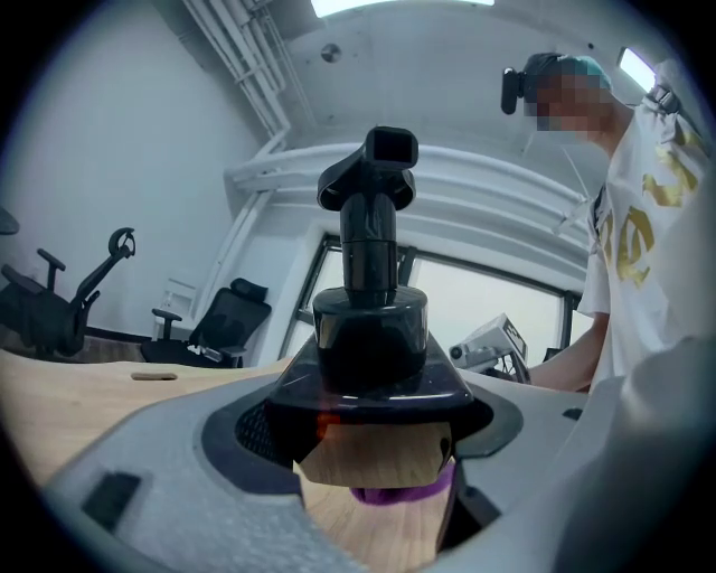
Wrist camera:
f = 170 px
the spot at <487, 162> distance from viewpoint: 27.3 in
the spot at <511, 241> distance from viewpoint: 42.0 in
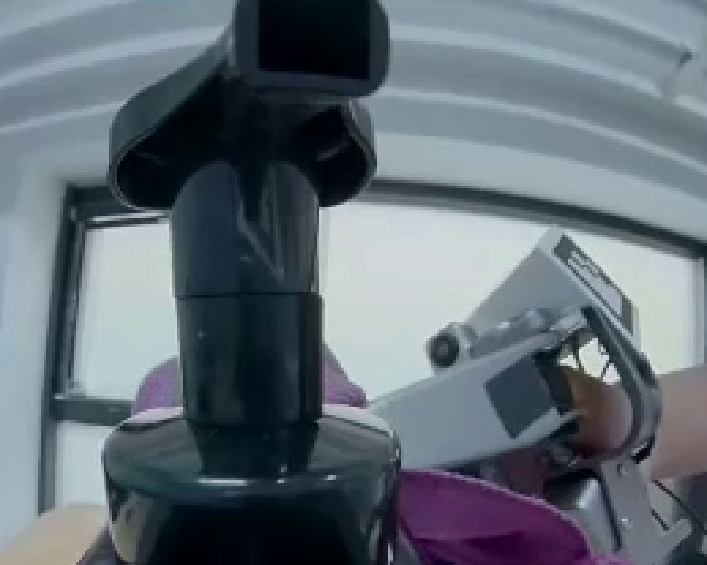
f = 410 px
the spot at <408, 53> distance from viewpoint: 51.4 in
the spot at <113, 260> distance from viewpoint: 56.7 in
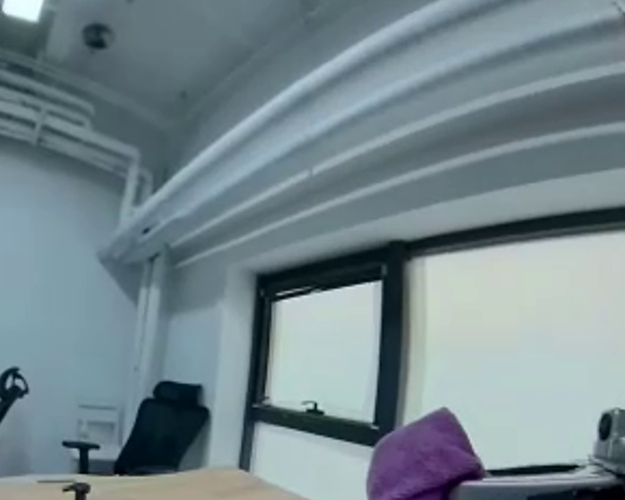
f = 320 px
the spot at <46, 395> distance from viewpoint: 62.6 in
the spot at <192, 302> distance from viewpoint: 83.6 in
